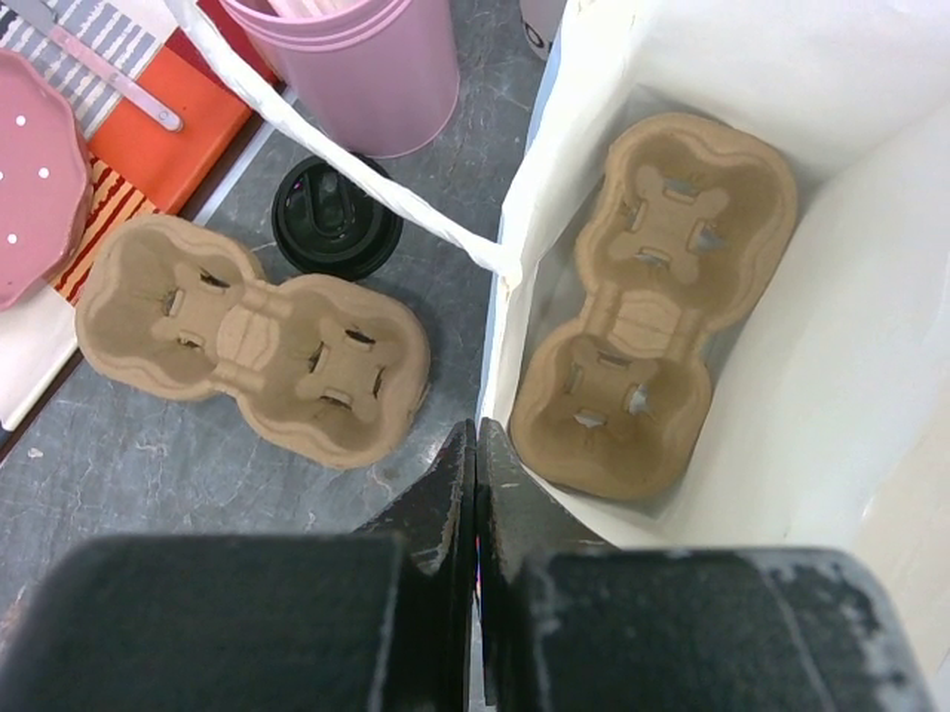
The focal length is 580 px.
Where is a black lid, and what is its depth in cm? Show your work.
Pixel: (334, 230)
Edge pixels: (278, 190), (380, 266)
Apparent size = √((380 - 278)² + (266 - 190)²) = 127 px
Real size ≈ 8.4 cm
Depth = focal length · real size / apparent size = 580 · 8.4 / 127 = 38.4 cm
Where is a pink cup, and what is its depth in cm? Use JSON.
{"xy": [374, 66], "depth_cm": 29.0}
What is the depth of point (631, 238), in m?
0.29
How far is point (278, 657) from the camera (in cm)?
3.1
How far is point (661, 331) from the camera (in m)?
0.29
